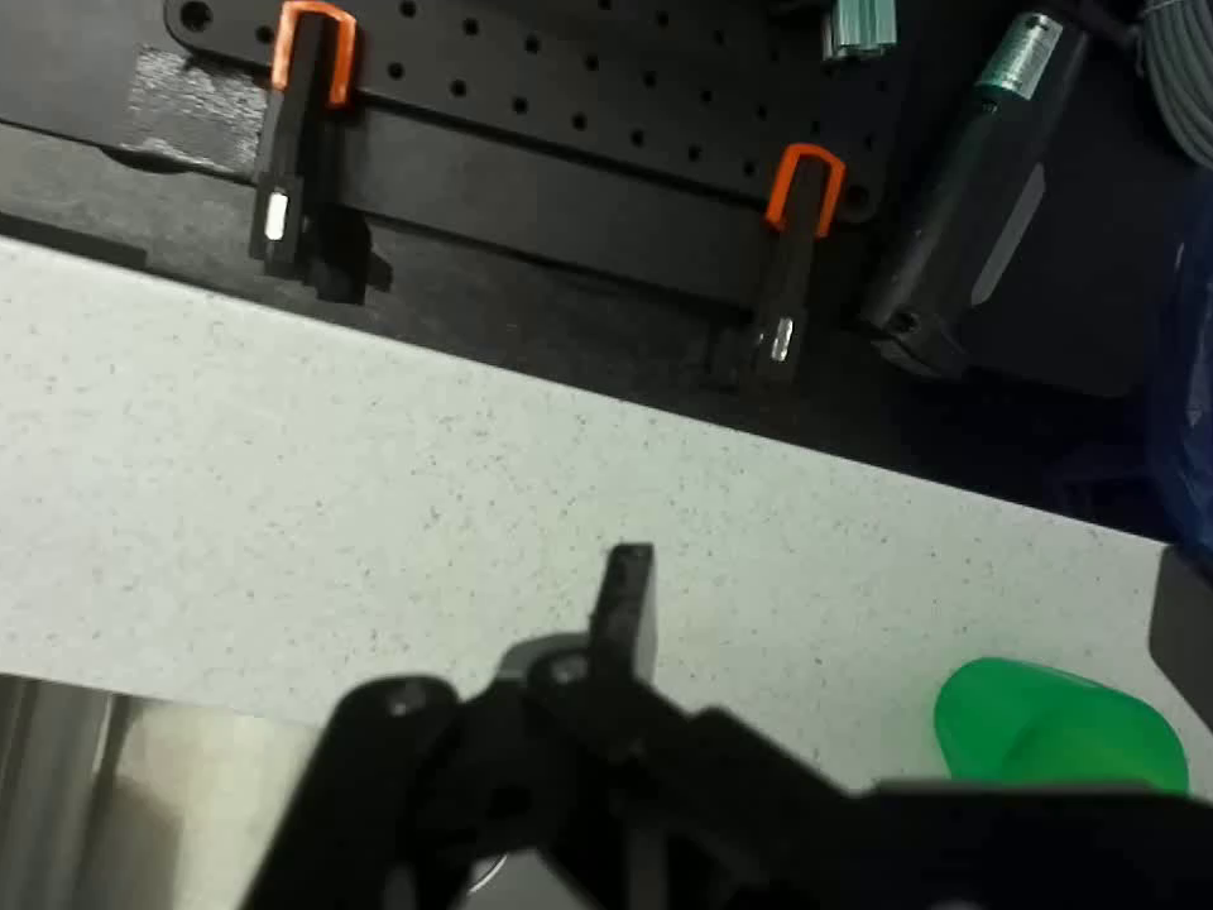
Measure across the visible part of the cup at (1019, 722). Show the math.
Real size ≈ 9.8 cm
Edge pixels: (932, 719), (1172, 728)
Apparent size = √((1172 - 932)² + (728 - 719)²) = 240 px
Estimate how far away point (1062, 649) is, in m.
0.409
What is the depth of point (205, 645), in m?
0.352
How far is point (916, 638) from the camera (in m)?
0.398
